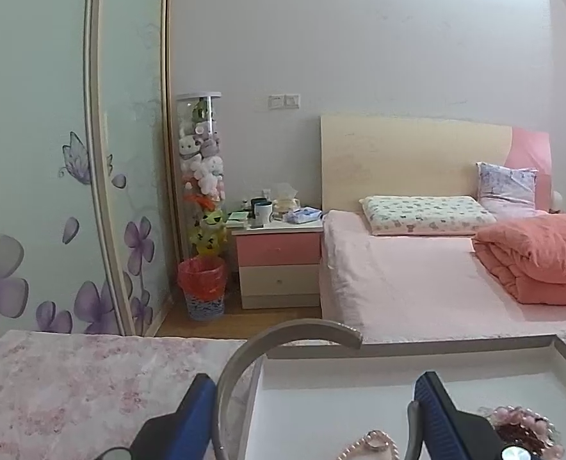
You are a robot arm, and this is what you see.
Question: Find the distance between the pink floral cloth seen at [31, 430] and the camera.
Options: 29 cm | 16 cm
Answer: 29 cm

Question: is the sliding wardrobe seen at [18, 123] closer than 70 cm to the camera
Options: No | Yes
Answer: No

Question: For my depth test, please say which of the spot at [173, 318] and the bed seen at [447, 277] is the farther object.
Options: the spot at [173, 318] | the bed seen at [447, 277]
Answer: the spot at [173, 318]

